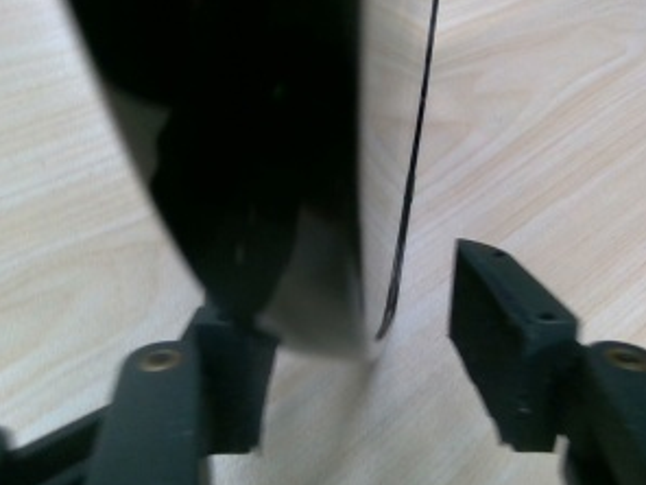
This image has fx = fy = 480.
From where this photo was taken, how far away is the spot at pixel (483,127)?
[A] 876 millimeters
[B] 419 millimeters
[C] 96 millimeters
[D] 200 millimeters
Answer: [D] 200 millimeters
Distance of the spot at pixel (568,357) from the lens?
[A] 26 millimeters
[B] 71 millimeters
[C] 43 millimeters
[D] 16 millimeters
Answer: [B] 71 millimeters
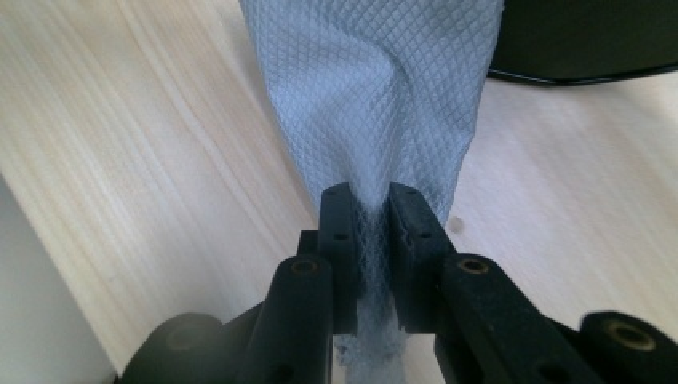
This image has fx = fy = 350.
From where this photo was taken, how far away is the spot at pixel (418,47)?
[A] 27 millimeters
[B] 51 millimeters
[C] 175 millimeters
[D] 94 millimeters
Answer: [D] 94 millimeters
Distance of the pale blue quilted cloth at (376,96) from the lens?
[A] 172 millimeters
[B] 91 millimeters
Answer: [B] 91 millimeters
